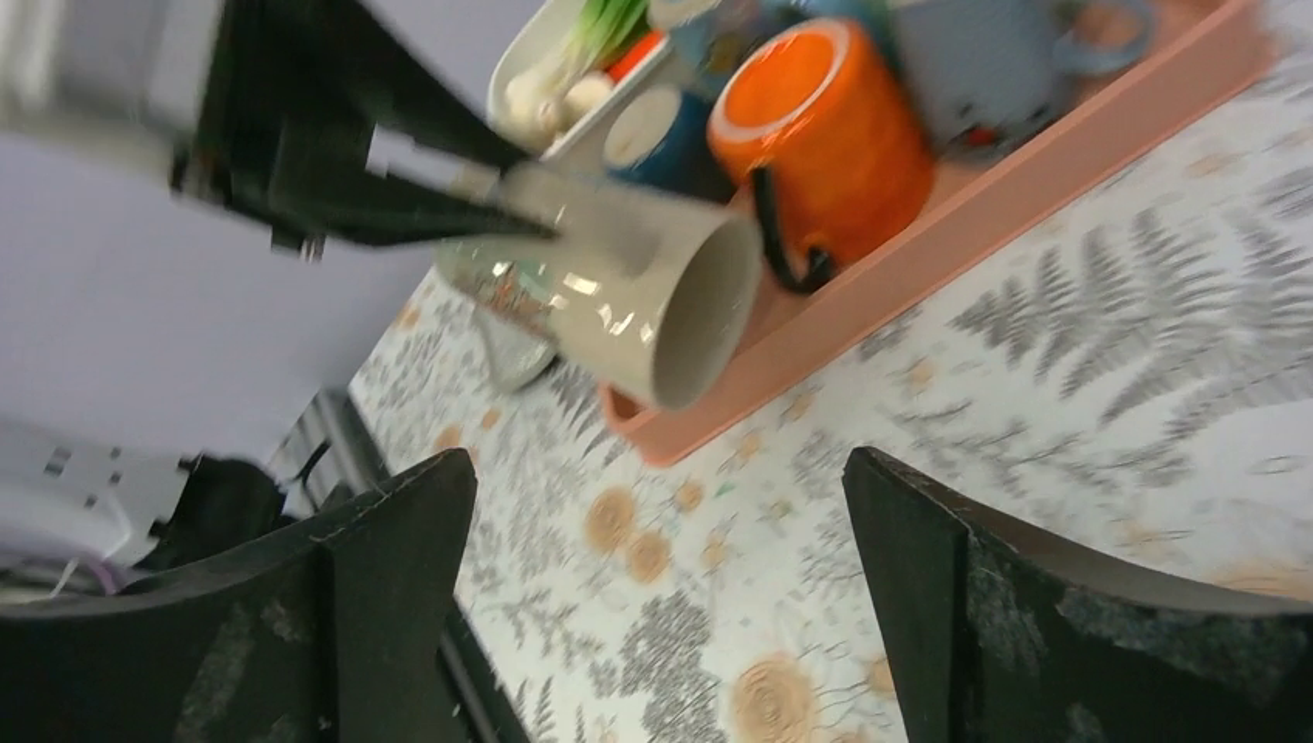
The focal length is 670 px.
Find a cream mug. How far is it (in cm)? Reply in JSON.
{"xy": [630, 290], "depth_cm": 24.3}
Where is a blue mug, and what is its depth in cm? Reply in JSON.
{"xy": [654, 147], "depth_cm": 40.1}
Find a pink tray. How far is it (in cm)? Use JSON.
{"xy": [1210, 54], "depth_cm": 26.7}
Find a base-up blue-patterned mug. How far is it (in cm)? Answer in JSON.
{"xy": [996, 58], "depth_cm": 27.6}
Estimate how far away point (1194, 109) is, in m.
0.28
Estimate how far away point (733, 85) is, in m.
0.34
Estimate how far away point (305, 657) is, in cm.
8.1
